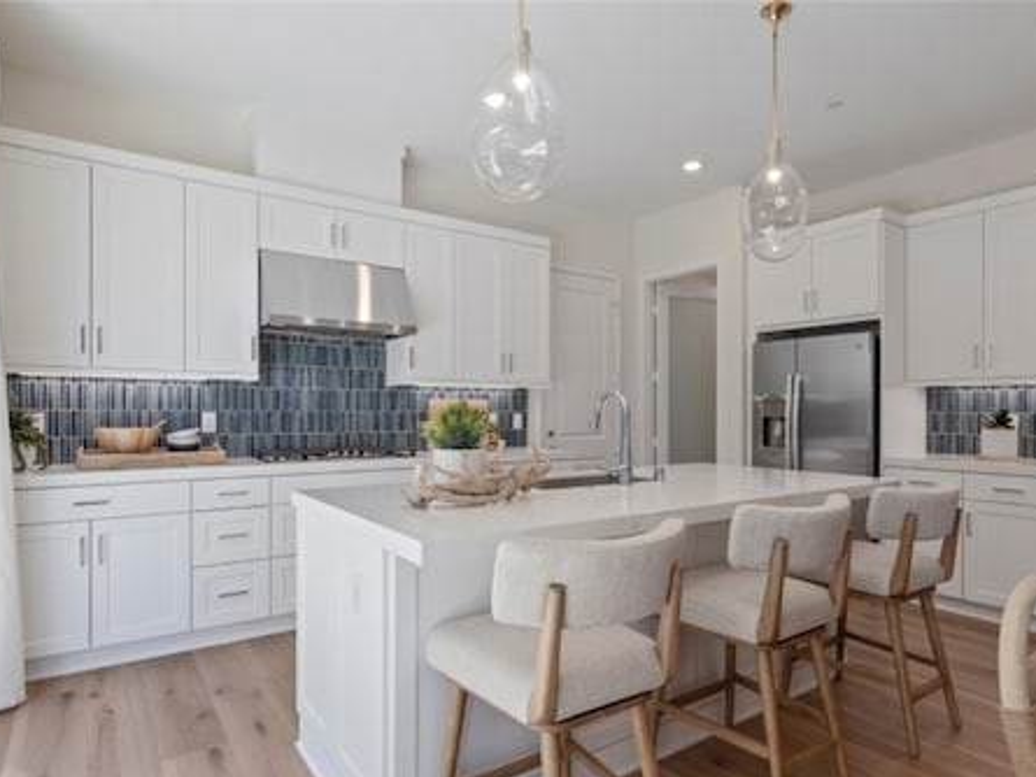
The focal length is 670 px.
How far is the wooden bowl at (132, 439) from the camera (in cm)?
327.9
